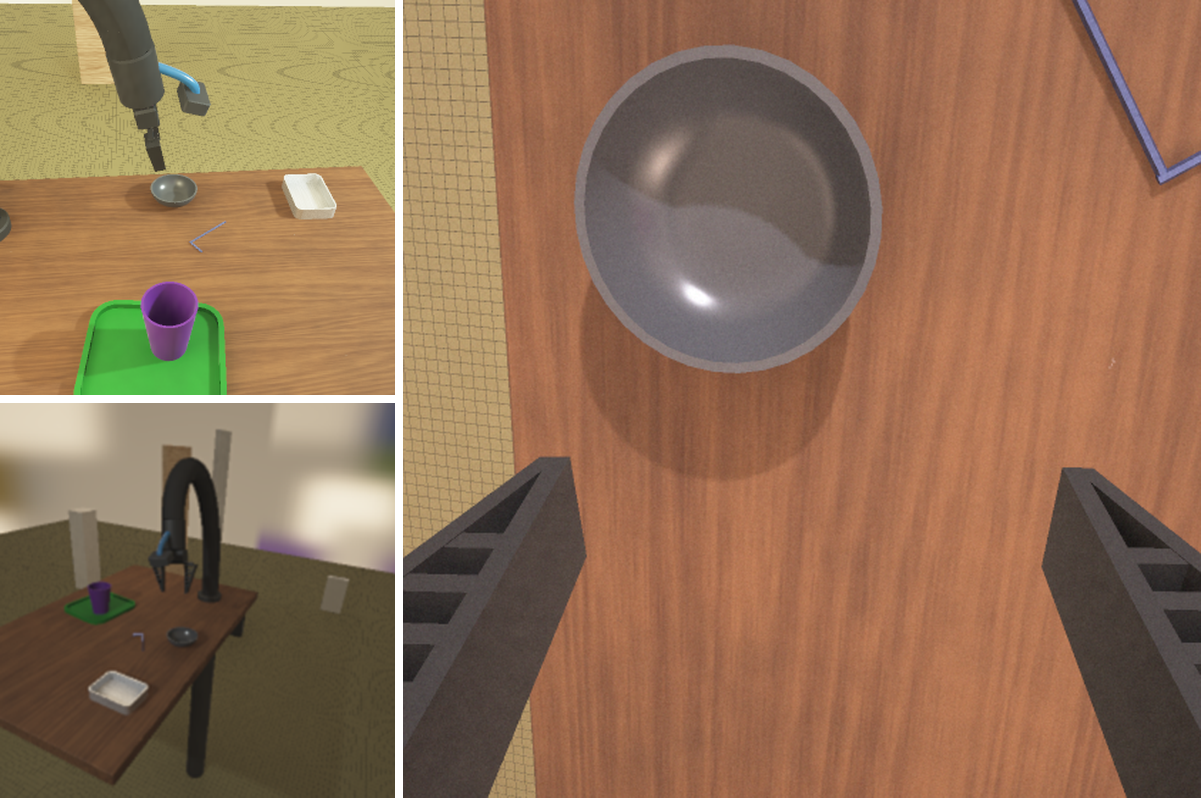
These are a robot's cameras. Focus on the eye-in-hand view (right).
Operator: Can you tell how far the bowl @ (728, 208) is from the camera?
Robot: About 228 mm.
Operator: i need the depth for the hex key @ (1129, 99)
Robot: About 201 mm.
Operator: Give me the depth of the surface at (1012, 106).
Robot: About 209 mm.
